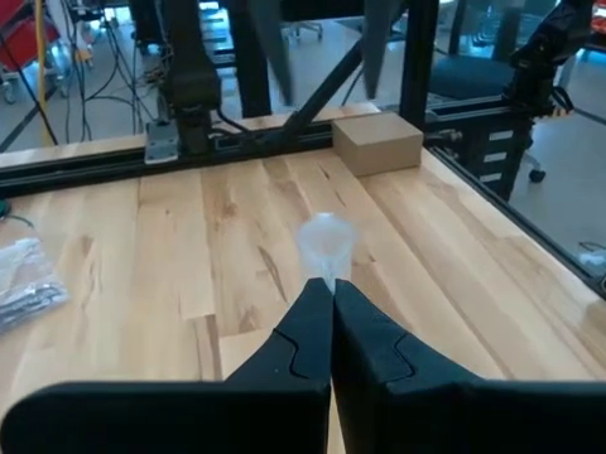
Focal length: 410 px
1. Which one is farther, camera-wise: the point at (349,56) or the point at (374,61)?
point at (349,56)
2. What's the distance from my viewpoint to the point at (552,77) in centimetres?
73.3
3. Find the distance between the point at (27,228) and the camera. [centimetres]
52.8
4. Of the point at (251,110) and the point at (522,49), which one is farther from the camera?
point at (251,110)
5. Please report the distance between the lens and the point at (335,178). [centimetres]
60.5
